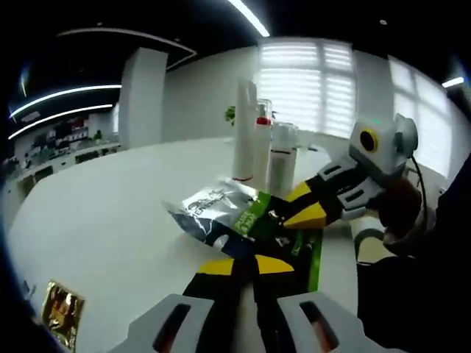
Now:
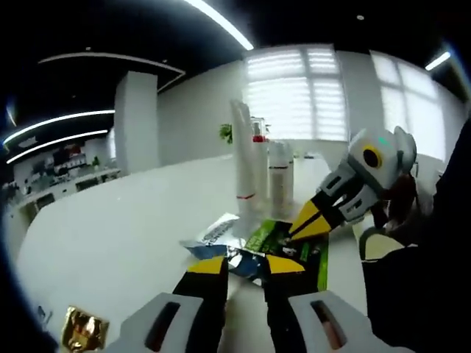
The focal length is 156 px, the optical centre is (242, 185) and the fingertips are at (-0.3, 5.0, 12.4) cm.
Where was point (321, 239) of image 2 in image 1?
[315, 231]
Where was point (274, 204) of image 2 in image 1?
[272, 189]
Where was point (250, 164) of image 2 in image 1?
[251, 146]
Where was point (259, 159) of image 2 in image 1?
[261, 142]
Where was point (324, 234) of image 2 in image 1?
[319, 226]
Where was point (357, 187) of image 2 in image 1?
[359, 179]
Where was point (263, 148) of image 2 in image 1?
[266, 131]
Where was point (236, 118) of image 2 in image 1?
[242, 97]
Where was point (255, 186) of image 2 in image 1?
[253, 169]
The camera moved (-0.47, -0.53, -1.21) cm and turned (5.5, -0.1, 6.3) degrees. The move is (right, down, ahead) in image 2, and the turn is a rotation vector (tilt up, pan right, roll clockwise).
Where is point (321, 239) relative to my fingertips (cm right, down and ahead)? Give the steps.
Same point in image 1: (315, 231)
Lens distortion: too large to triangulate
Depth by eye ≈ 16.6 cm
Right of the camera ≈ 9.6 cm
Down from the camera ≈ 6.6 cm
Offset = (right, down, depth) − fingertips = (9.6, 6.6, 16.6) − (-0.3, 5.0, 12.4) = (9.9, 1.6, 4.2) cm
Between the fingers? no
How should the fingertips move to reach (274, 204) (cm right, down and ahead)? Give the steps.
Same point in image 1: (272, 189)
Lens distortion: small
Without the rotation = (272, 189) rotated by (-5.5, 0.1, -6.3) degrees = (274, 201)
Disparity in y = 201 − 204 = -3 px, too small to triangulate
Depth by eye ≈ 23.5 cm
Right of the camera = (x − centre x) × depth ÷ focal length = (274 − 242) × 23.5 ÷ 156 = 4.8 cm
Down from the camera = (y − centre y) × depth ÷ focal length = (204 − 185) × 23.5 ÷ 156 = 2.9 cm
Offset = (right, down, depth) − fingertips = (4.8, 2.9, 23.5) − (-0.3, 5.0, 12.4) = (5.1, -2.1, 11.1) cm
Between the fingers? no
